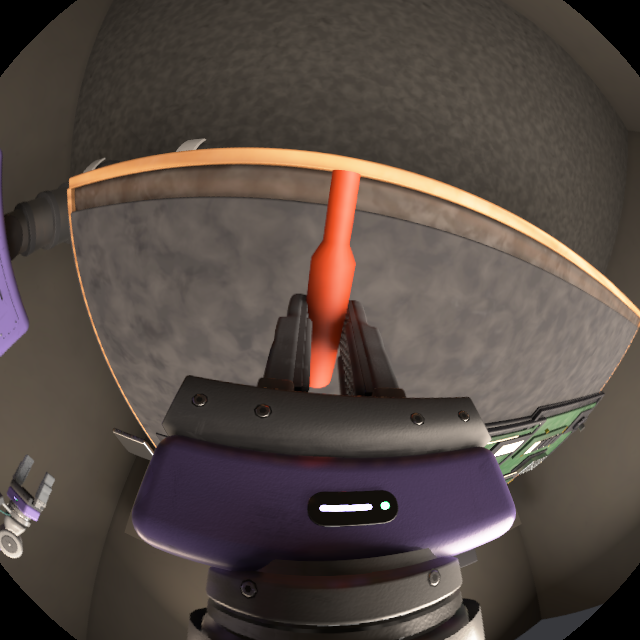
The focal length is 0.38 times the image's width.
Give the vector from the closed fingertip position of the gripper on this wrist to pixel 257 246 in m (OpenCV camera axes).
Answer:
(-0.072, -0.080, 0.102)

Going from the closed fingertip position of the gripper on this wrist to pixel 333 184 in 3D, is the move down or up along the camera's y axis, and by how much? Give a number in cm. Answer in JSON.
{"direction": "up", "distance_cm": 6.3}

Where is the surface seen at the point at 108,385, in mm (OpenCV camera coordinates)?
(-1615, 500, 1303)

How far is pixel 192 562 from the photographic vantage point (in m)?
0.947

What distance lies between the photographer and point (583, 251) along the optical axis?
0.893 meters

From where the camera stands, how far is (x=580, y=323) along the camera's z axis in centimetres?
31.7

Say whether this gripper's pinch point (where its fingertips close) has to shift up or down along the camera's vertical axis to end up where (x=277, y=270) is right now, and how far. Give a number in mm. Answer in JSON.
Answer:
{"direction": "up", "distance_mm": 55}

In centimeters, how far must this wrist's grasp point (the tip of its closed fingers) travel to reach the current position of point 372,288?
14.8

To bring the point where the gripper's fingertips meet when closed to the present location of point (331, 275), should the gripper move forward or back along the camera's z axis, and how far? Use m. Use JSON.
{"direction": "back", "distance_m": 0.035}

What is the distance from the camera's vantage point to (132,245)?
9.60 inches

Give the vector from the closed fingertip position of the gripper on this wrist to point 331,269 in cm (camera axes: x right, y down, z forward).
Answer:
(0.3, -2.2, -3.7)

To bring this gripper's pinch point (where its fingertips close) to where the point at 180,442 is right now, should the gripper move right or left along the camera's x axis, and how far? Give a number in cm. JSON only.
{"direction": "left", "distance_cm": 3.5}

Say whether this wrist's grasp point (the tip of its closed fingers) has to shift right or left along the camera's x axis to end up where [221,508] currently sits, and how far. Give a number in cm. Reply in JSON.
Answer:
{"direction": "left", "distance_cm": 2.2}

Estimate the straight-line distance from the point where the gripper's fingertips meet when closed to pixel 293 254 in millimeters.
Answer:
133

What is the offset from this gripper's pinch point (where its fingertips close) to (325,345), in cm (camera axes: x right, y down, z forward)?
(0.1, 1.7, -1.4)

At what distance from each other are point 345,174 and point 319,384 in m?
0.125

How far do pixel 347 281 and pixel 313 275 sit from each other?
18mm

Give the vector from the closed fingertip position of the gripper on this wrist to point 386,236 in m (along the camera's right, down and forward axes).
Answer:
(0.071, -0.090, 0.098)

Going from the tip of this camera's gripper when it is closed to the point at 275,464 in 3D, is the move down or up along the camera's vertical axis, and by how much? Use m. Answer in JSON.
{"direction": "down", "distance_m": 0.034}
